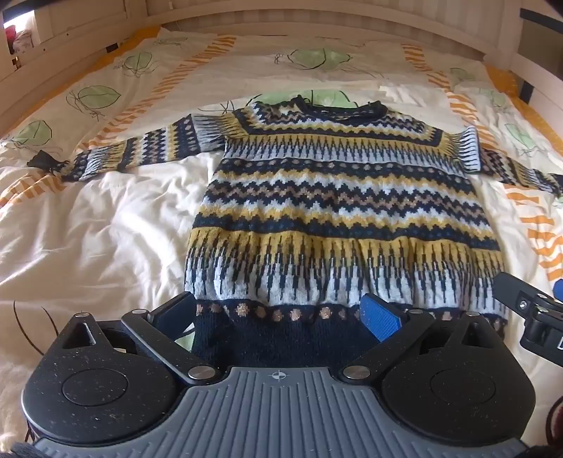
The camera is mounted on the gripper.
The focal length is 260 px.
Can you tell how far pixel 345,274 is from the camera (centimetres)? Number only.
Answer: 23.7
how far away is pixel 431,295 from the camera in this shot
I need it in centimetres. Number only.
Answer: 21.0
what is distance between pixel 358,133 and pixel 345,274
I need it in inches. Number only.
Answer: 11.1
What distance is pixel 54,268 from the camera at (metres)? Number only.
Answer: 0.202
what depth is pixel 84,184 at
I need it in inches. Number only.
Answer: 13.7
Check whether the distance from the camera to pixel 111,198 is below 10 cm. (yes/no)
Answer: no
